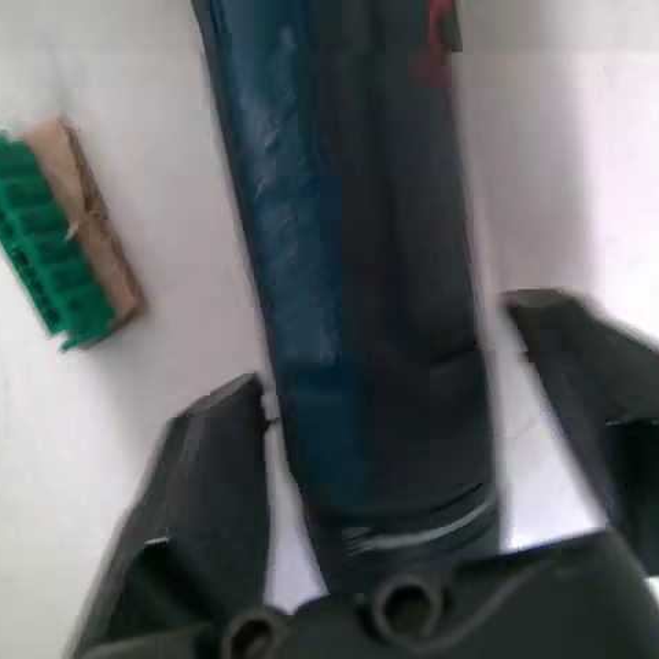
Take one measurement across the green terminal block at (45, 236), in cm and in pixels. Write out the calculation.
Real size ~ 1.4 cm
Opposite edges: (7, 256), (68, 224)
Size in pixels = sqrt((68 - 7)**2 + (256 - 224)**2) = 69 px
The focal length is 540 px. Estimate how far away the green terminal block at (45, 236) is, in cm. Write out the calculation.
Depth = focal length * real size / size in pixels = 540 * 1.4 / 69 = 11.0 cm
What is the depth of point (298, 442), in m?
0.091
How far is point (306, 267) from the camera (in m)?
0.081
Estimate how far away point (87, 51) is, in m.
0.107
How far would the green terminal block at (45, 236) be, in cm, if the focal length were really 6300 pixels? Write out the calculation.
Depth = focal length * real size / size in pixels = 6300 * 1.4 / 69 = 127.8 cm
